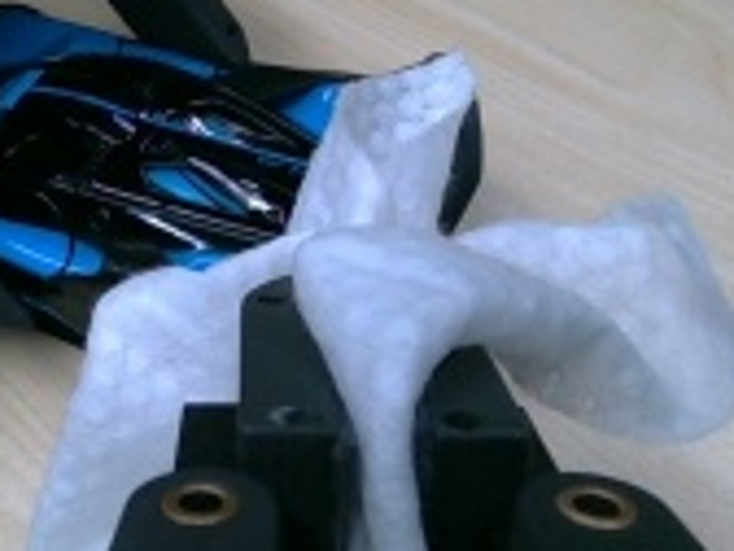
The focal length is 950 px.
Prompt: is the point at [172, 207] further away than 20 in from cam
Format: JSON
Response: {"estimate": false}

Prompt: is the point at [168, 207] further away than 3.5 in from cam
Format: JSON
Response: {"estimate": true}

Prompt: is the point at [120, 24] further away than 5.2 in from cam
Format: JSON
Response: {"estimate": true}

Prompt: is the point at [557, 28] further away than 4 in from cam
Format: JSON
Response: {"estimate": true}

Prompt: is the point at [67, 347] further away than 3 in from cam
Format: JSON
Response: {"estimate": true}

